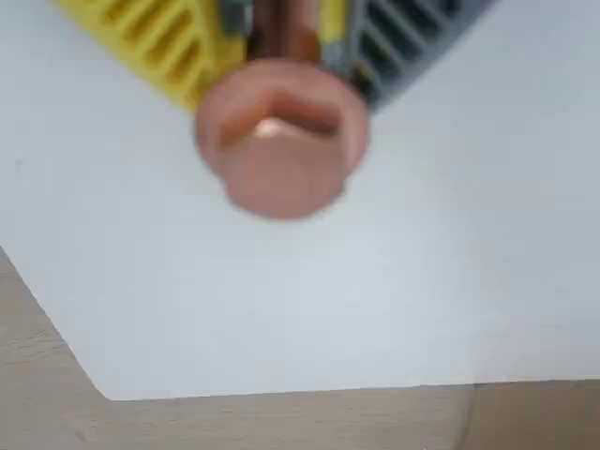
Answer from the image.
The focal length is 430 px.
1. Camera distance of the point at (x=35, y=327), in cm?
30.7 centimetres
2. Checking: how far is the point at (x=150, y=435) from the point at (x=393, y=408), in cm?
16.9 centimetres
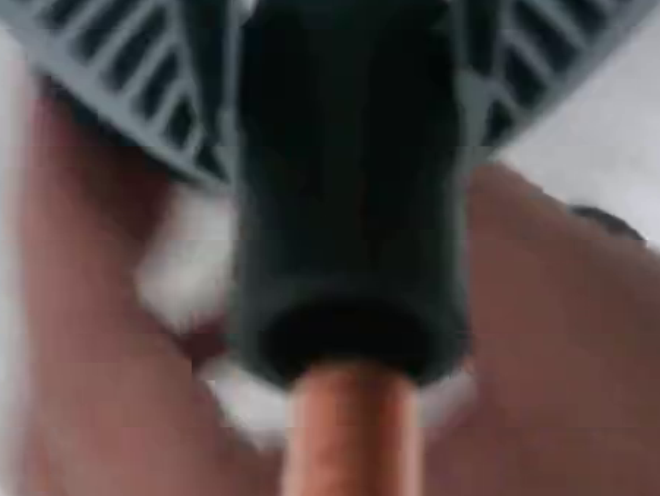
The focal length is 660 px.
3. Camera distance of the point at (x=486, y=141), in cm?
9.3 centimetres
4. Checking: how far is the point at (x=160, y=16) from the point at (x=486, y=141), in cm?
4.6 centimetres
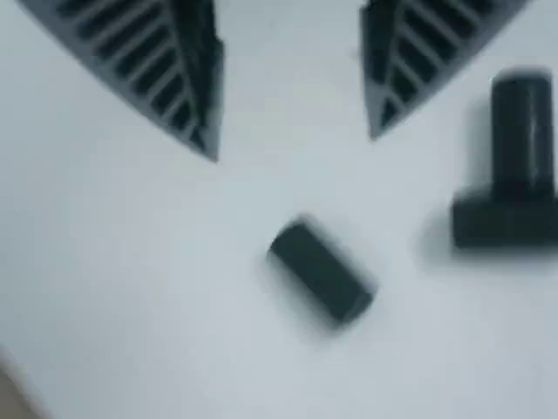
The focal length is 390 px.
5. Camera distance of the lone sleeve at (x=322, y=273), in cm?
25.1 centimetres
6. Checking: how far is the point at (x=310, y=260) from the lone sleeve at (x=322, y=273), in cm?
1.1 centimetres
